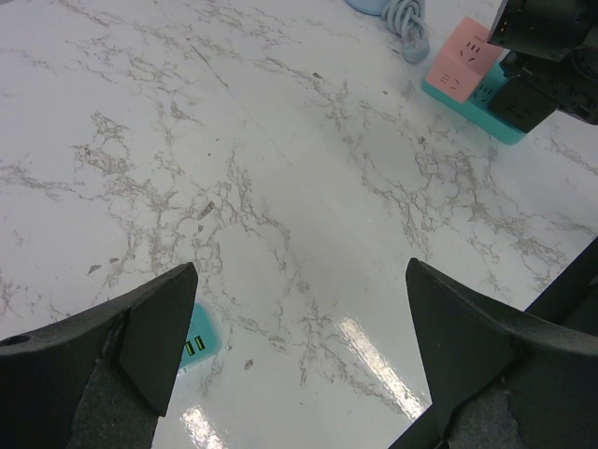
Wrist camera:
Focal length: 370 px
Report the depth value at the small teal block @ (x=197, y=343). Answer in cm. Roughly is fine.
32

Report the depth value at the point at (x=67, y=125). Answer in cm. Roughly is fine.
42

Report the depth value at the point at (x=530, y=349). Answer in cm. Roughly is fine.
6

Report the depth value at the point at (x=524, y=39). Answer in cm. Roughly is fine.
26

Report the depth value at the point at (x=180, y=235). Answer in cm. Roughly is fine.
39

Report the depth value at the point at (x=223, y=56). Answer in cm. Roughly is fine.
48

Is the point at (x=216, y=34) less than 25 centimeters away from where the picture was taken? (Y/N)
N.

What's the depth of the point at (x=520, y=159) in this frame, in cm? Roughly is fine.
48

